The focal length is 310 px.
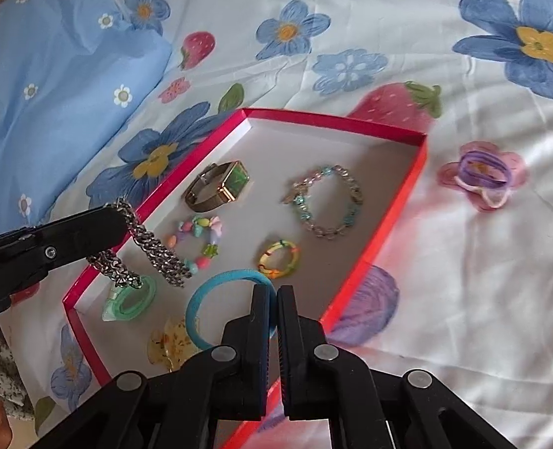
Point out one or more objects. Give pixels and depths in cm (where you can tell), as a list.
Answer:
- red tray [382,216]
- blue pillow [40,72]: 54.5 cm

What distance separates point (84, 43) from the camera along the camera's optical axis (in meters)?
0.594

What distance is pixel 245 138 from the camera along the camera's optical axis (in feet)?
1.094

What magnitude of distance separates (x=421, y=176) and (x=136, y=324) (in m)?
0.271

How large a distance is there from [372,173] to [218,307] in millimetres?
157

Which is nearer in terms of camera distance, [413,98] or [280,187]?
[280,187]

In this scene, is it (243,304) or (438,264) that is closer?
(438,264)

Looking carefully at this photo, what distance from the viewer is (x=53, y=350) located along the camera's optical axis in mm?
289

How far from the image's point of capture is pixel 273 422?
0.490 ft

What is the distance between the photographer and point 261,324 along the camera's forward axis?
95mm

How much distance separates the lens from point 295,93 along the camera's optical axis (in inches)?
16.25

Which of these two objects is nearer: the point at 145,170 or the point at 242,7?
the point at 145,170

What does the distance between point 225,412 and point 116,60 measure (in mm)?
738

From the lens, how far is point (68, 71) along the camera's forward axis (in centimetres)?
57.3

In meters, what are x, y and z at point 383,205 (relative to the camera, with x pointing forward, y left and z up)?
(0.213, -0.078, 0.014)

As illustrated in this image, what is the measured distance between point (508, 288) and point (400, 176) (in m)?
0.117

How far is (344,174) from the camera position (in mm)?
245

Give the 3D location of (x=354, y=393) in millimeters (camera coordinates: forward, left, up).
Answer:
(65, -19, -42)
